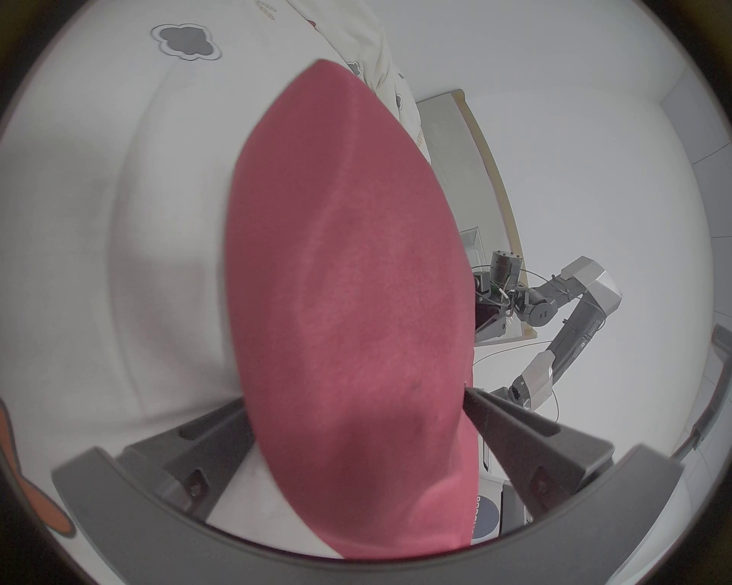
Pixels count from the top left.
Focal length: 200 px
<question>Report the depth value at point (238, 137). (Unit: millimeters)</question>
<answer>66 millimeters</answer>
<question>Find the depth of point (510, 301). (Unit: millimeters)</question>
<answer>300 millimeters</answer>
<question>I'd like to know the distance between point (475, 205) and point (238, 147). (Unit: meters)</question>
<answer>1.071 meters</answer>
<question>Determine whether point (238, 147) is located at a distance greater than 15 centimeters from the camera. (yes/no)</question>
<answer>no</answer>
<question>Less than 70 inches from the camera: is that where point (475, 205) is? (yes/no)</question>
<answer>yes</answer>
